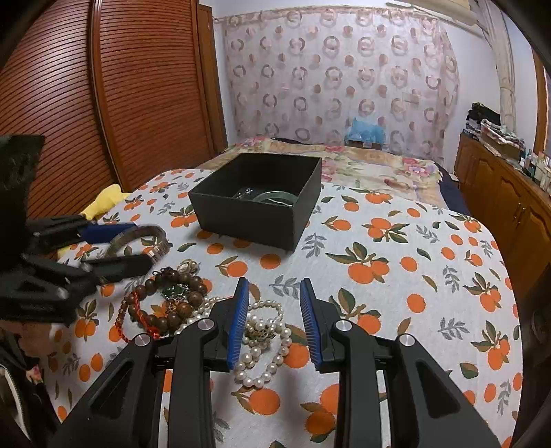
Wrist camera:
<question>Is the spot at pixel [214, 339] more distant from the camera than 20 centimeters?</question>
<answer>No</answer>
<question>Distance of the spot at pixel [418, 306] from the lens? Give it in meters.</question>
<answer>Depth: 0.153 meters.</answer>
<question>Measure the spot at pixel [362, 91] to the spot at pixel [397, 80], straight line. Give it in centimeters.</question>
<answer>Roughly 38.1 centimeters in a straight line.</answer>
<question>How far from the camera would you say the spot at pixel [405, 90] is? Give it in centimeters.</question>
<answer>Around 130.4 centimeters.</answer>
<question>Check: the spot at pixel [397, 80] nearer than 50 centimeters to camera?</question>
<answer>No</answer>
